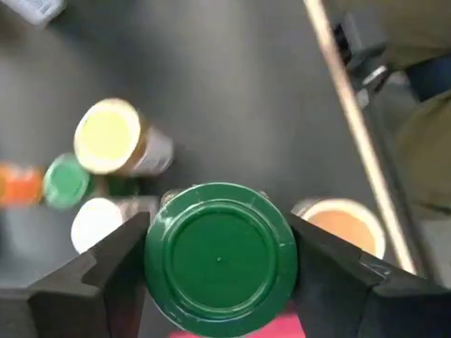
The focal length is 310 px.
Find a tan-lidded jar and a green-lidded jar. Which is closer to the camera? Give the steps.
Tan-lidded jar: pixel (121, 146), depth ≈ 25.9 cm
Green-lidded jar: pixel (221, 253), depth ≈ 8.2 cm
Compare the depths: 8.2 < 25.9
Closer: green-lidded jar
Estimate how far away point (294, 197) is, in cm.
32.6
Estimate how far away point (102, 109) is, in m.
0.265
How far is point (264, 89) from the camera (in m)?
0.342
